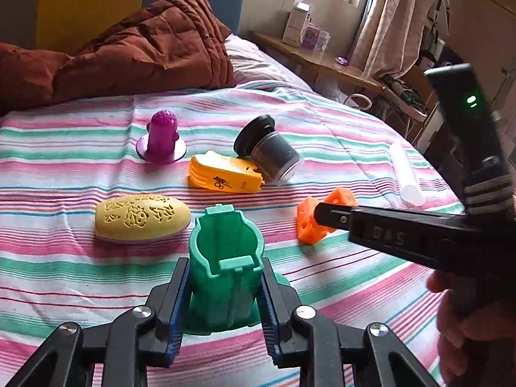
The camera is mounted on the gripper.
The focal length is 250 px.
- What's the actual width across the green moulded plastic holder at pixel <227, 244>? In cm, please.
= 2.7
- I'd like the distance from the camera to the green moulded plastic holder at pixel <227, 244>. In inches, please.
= 4.5
